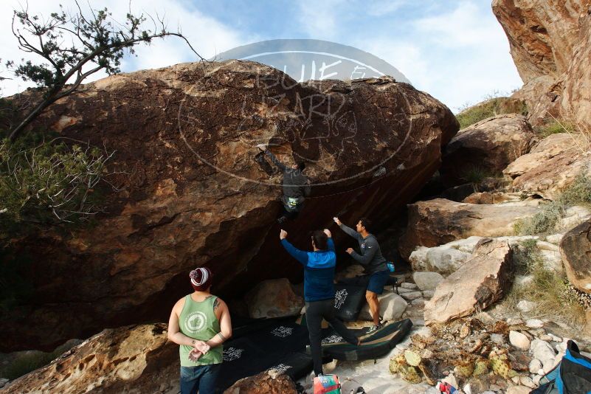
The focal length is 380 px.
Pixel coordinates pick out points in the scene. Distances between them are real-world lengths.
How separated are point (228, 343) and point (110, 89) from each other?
3.60 metres

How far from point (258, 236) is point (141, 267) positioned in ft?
4.94

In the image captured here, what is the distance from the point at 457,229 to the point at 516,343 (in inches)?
126

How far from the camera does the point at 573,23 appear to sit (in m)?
9.41

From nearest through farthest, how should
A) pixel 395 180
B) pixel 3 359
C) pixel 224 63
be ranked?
1. pixel 224 63
2. pixel 395 180
3. pixel 3 359

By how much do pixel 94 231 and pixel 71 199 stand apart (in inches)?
30.0

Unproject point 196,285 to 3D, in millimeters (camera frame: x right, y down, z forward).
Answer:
(-722, 649, 2773)

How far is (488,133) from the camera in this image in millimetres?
10375

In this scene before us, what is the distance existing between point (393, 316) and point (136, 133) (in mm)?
3944

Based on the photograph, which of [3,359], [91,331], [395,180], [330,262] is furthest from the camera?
[3,359]

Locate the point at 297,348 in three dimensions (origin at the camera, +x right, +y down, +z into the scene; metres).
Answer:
(0.03, 1.89, 4.74)

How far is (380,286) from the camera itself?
4.82 metres

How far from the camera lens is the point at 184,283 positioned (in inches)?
189

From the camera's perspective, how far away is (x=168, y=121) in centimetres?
465

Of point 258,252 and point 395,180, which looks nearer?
point 258,252

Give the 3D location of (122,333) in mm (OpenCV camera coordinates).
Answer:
(-2584, 2048, 5684)

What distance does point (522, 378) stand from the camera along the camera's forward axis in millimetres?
3143

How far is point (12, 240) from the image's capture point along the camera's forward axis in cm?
375

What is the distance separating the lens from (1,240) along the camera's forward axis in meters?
3.65

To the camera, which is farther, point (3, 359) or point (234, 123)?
point (3, 359)

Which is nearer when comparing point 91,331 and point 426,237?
point 91,331

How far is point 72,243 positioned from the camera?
4.01 meters

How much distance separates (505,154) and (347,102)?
5785 millimetres
